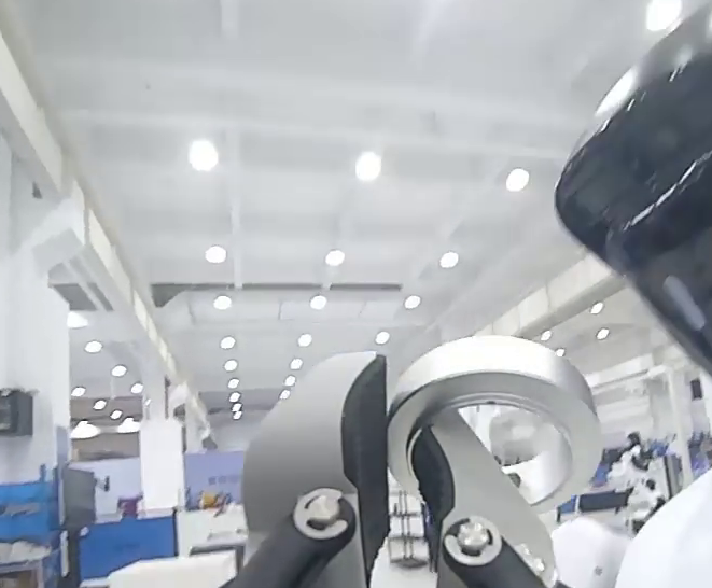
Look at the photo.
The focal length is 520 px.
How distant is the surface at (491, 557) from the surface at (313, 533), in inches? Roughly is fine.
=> 1in
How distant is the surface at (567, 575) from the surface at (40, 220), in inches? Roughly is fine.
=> 293in
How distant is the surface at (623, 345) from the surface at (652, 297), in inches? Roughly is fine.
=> 341in
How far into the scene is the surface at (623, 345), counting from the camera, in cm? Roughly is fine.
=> 793cm
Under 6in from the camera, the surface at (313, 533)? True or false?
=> True
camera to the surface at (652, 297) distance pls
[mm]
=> 312mm
